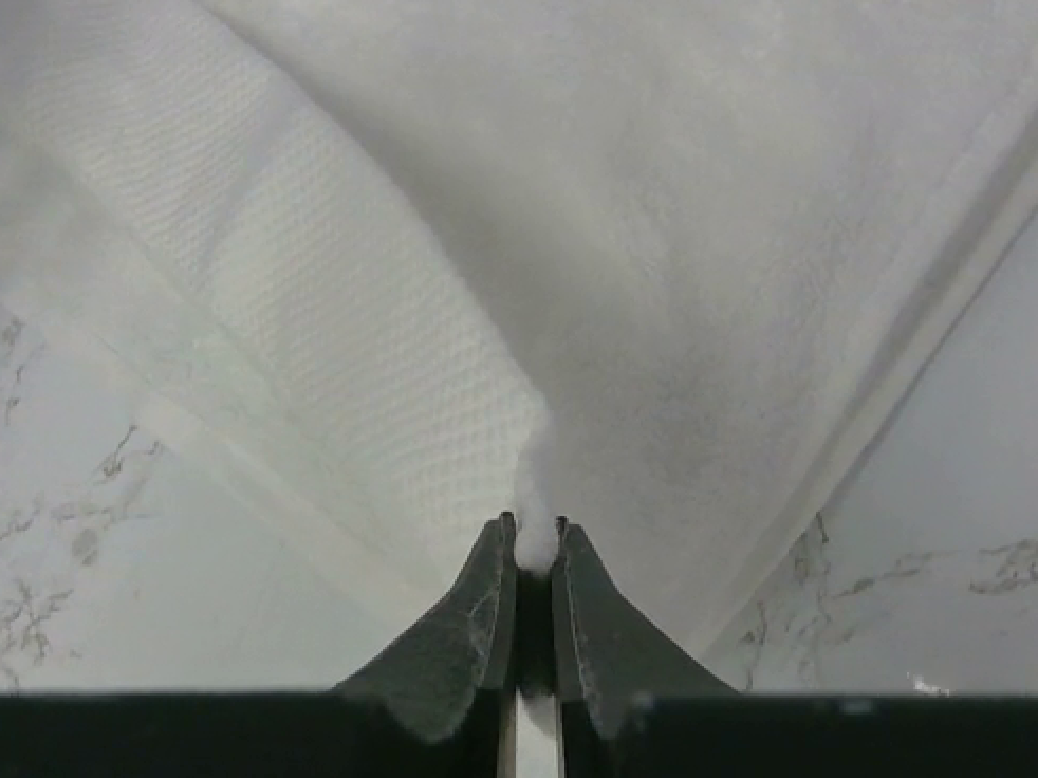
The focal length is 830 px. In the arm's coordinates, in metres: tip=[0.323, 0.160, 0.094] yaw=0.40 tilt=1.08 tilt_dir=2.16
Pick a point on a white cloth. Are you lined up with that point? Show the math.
White cloth: at (413, 210)
Going straight down, the gripper lands at: (643, 557)
Gap right in the picture ≈ -0.059 m
Gap up in the picture ≈ 0.101 m
Picture right, in the arm's axes = (cos(yaw), sin(yaw)) = (cos(0.40), sin(0.40)) = (0.921, 0.389)
Picture up, in the arm's axes = (-sin(yaw), cos(yaw)) = (-0.389, 0.921)
Move = gap right · picture right + gap up · picture up = -0.059 · (0.921, 0.389) + 0.101 · (-0.389, 0.921) = (-0.094, 0.070) m
Target = tip + move = (0.323, 0.160) + (-0.094, 0.070) = (0.229, 0.230) m
Length of the move = √((-0.094)² + 0.070²) = 0.117 m
Lined up (within 0.02 m)? 0.117 ≥ 0.02, so no
